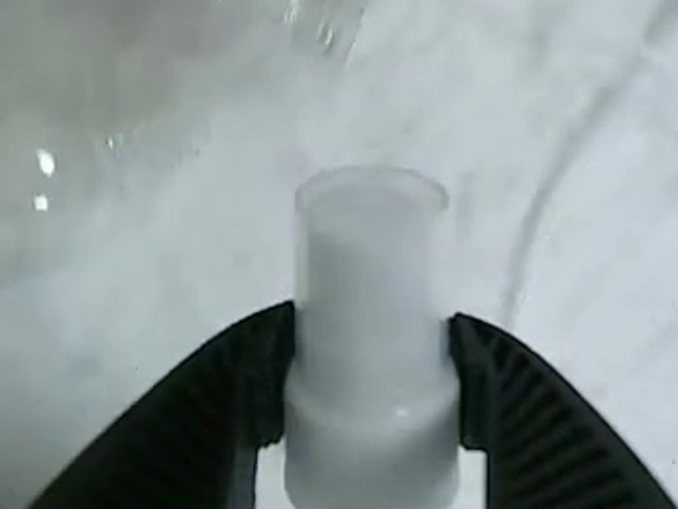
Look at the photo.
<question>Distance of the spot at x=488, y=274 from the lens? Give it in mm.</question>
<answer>approx. 219 mm</answer>
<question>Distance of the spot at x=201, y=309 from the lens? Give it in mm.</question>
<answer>approx. 219 mm</answer>
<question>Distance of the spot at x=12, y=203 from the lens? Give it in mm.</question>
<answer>approx. 218 mm</answer>
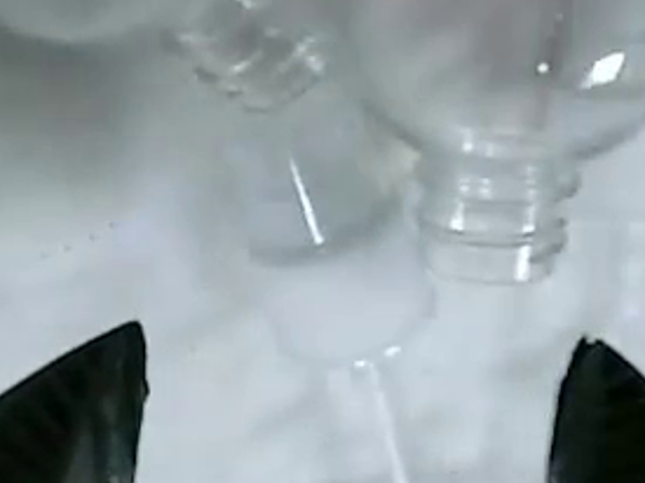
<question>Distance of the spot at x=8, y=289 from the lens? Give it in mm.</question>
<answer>approx. 148 mm</answer>
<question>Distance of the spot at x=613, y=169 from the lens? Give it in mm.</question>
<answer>approx. 182 mm</answer>
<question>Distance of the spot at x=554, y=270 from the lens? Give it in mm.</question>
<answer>approx. 185 mm</answer>
